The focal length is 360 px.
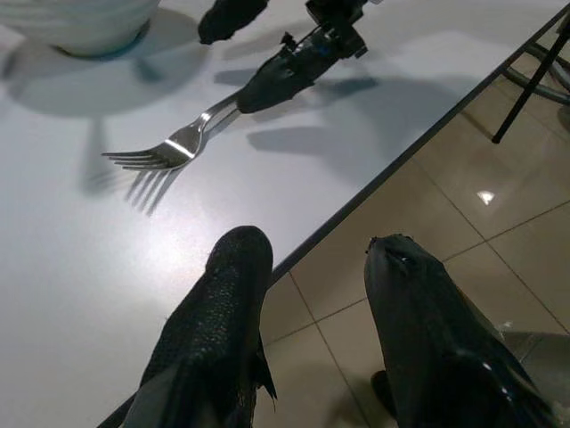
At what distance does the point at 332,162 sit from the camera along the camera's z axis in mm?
222

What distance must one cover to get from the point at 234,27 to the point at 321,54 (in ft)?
0.252

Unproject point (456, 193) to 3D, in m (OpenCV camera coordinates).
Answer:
(0.512, -0.070, 1.094)

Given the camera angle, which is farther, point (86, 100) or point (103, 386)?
point (86, 100)

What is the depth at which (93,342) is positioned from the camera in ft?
0.529

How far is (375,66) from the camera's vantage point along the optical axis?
276 millimetres

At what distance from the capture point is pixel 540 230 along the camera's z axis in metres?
1.040

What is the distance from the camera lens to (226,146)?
0.228m

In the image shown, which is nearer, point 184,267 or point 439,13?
point 184,267

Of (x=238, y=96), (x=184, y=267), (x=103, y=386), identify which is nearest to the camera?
(x=103, y=386)

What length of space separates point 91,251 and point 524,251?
1120 millimetres

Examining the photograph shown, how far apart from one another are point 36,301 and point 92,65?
7.51 inches

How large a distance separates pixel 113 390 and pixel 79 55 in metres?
0.253

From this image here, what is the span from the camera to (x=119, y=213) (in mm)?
200

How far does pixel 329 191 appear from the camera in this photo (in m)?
0.211

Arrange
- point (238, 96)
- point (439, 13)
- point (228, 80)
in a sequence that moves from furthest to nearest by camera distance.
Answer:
point (439, 13) > point (228, 80) > point (238, 96)

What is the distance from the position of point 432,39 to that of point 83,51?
27.7cm

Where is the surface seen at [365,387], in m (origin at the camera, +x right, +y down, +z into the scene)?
(0.175, 0.385, 0.815)

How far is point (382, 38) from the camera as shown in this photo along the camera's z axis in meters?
0.296

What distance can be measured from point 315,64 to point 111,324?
0.168 m

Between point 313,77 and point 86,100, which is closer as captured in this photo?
point 313,77

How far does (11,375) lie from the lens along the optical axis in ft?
0.502

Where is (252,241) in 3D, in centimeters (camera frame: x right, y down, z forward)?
(-0.9, 0.6, 8.6)
